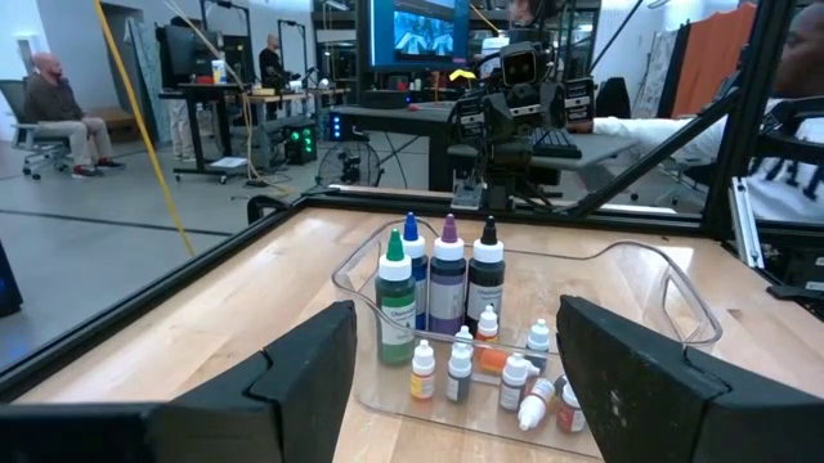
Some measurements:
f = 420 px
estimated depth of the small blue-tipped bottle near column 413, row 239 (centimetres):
38.4
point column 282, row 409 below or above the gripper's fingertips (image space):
below
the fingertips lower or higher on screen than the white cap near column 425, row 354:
higher
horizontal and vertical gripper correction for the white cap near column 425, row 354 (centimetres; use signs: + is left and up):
0.3, -13.5
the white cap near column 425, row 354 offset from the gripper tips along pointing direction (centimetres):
16.7
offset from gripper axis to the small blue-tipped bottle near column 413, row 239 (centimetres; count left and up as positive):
1.3, -7.9
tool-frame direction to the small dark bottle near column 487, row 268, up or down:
down
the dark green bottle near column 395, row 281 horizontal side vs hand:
left
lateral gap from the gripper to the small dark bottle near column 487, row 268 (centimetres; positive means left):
-5.5
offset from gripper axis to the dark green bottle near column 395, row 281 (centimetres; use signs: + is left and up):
2.8, -10.3
